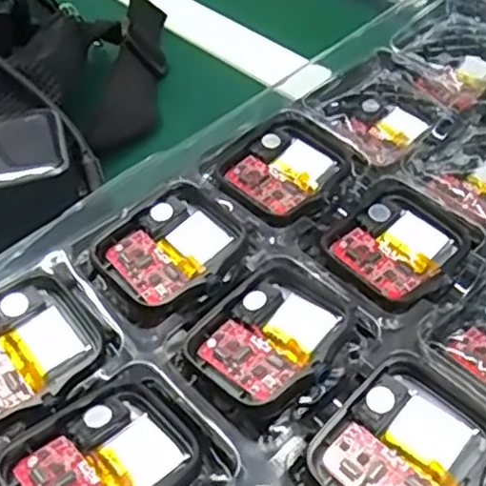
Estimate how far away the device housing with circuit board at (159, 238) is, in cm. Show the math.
Edges: (121, 296), (223, 207)
True size: about 4.3 cm
Apparent size = sqrt((223 - 121)^2 + (296 - 207)^2) = 135 px
Focal length: about 660 px
Distance = focal length * true size / apparent size = 660 * 4.3 / 135 = 21.0 cm
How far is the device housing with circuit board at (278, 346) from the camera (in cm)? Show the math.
Edges: (217, 387), (322, 282)
True size: about 4.3 cm
Apparent size = sqrt((322 - 217)^2 + (387 - 282)^2) = 148 px
Distance = focal length * true size / apparent size = 660 * 4.3 / 148 = 19.2 cm
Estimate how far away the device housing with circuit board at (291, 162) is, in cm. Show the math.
Edges: (236, 140), (323, 205)
True size: about 4.0 cm
Apparent size = sqrt((323 - 236)^2 + (205 - 140)^2) = 109 px
Distance = focal length * true size / apparent size = 660 * 4.0 / 109 = 24.2 cm
